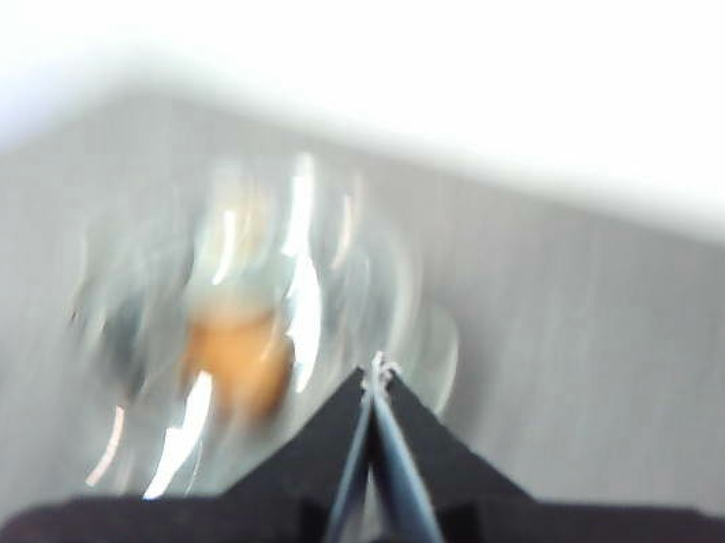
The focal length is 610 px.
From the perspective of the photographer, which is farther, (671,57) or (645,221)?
(645,221)

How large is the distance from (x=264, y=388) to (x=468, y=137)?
0.457 metres

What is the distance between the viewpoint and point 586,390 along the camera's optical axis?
515 mm

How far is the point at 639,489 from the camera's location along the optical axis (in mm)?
451

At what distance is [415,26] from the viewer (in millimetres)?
718

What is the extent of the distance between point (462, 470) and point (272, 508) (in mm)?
38

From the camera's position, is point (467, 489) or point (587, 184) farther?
point (587, 184)

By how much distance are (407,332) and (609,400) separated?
21.5cm

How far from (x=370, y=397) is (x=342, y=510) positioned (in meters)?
0.029

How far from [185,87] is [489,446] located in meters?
0.690

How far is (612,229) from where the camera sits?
26.42 inches

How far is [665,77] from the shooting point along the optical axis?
0.641m

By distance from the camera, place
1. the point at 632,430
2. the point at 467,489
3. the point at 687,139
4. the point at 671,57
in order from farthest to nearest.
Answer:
the point at 687,139 > the point at 671,57 > the point at 632,430 > the point at 467,489

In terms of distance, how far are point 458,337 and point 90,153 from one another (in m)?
0.537

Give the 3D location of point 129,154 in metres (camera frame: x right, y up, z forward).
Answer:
(-0.297, 0.149, 0.794)

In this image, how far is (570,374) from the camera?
527 mm

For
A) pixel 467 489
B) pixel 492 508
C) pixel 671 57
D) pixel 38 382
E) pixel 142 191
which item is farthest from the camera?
pixel 142 191

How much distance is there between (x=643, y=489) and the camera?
1.480ft

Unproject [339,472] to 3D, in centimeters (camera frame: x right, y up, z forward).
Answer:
(-0.3, -2.8, 8.6)

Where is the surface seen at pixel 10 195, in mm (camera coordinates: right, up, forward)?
(-407, 88, 726)

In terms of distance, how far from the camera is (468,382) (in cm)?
52.4

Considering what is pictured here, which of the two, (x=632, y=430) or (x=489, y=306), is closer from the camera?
(x=632, y=430)

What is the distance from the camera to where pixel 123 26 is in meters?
0.857
